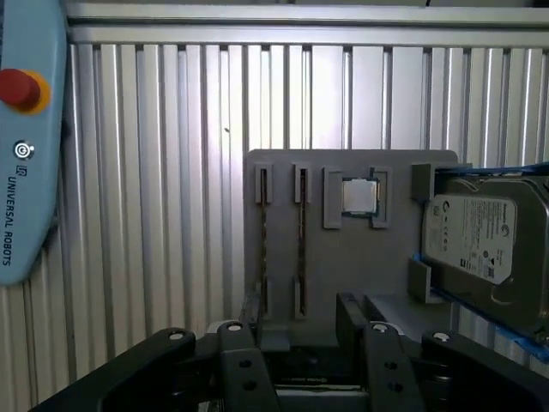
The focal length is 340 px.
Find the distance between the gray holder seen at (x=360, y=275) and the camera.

The camera is separated from the gray holder seen at (x=360, y=275) by 33.6 centimetres.

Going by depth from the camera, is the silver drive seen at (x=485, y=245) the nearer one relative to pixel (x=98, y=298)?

Yes

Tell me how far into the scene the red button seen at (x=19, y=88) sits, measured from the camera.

From the lens, the red button seen at (x=19, y=88) is about 26.7 centimetres away.

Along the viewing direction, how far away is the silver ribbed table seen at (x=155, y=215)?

The distance from the camera to the silver ribbed table seen at (x=155, y=215) is 33.1 centimetres.

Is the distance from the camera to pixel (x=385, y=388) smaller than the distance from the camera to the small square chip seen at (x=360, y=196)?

Yes

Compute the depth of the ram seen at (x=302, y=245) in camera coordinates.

Relative to the camera, the ram seen at (x=302, y=245) sits at a depth of 32.8 centimetres.

